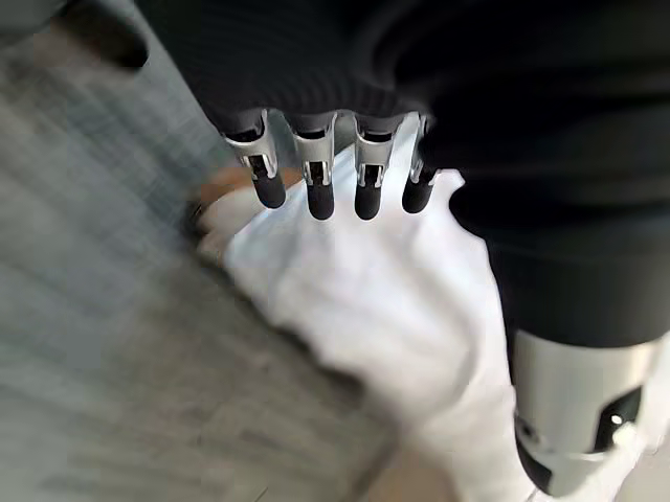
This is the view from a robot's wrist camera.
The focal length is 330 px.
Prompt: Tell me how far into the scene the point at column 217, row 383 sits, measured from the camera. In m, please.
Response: It's roughly 0.766 m from the lens.

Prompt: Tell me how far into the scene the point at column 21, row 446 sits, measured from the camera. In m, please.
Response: It's roughly 0.565 m from the lens.

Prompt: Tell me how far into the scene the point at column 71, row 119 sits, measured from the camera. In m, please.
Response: It's roughly 0.475 m from the lens.

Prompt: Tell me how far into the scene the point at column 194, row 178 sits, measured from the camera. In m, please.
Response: It's roughly 0.589 m from the lens.

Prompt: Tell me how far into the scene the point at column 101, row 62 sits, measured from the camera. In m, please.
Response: It's roughly 0.477 m from the lens.

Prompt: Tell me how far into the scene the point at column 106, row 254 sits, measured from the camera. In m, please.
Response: It's roughly 0.548 m from the lens.

